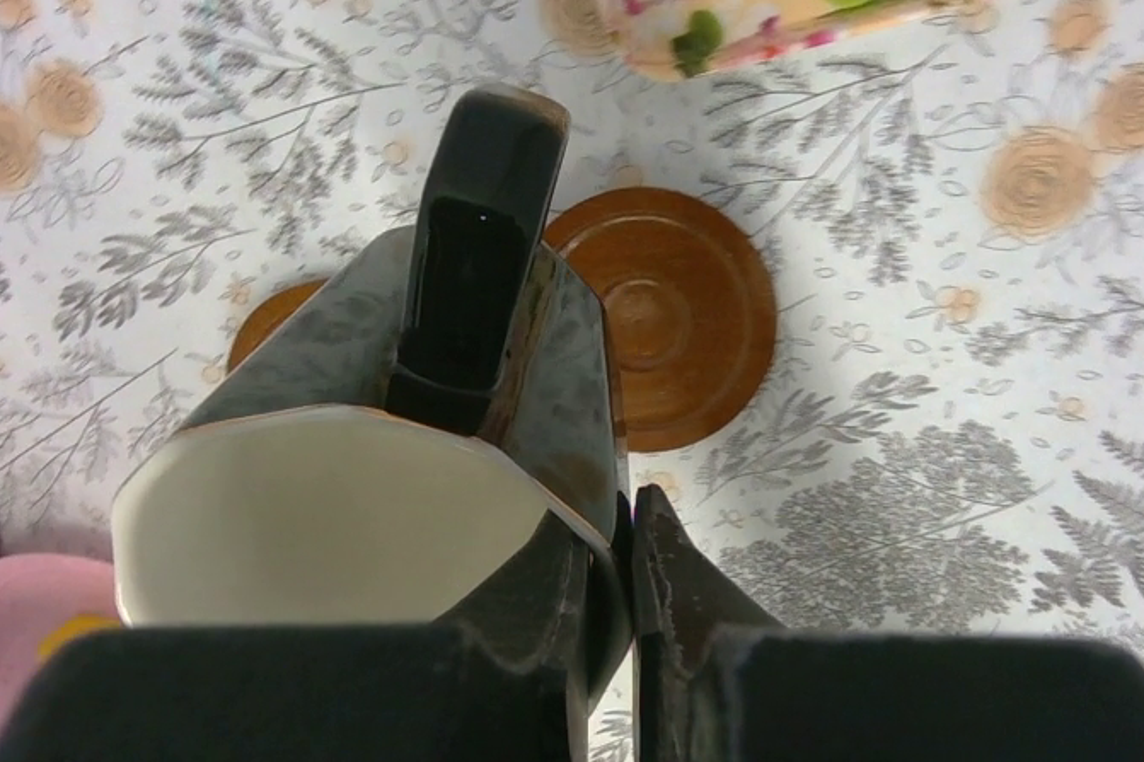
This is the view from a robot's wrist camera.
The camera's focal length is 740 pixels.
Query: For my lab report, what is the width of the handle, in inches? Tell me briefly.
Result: Somewhere near 0.6 inches.
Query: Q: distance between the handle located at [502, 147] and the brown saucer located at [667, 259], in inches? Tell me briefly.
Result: Roughly 7.9 inches in a straight line.
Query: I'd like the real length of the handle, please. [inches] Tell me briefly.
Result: It comes to about 1.9 inches.
